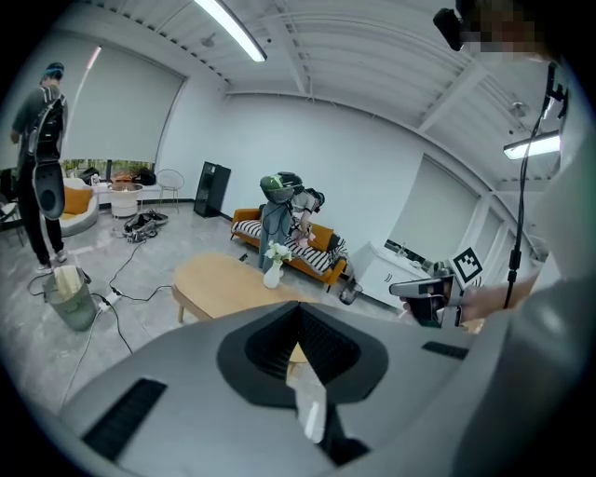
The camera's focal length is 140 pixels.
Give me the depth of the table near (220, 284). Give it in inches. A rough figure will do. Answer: Somewhere near 30in.
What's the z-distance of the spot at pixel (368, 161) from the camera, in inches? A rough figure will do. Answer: About 75in from the camera.
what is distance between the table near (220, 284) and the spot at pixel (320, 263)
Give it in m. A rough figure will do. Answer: I'd say 1.27m.
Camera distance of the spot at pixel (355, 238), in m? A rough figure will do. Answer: Somewhere near 2.20m.
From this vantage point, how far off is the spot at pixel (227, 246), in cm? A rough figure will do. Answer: Approximately 196cm.
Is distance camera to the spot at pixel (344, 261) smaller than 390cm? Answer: yep
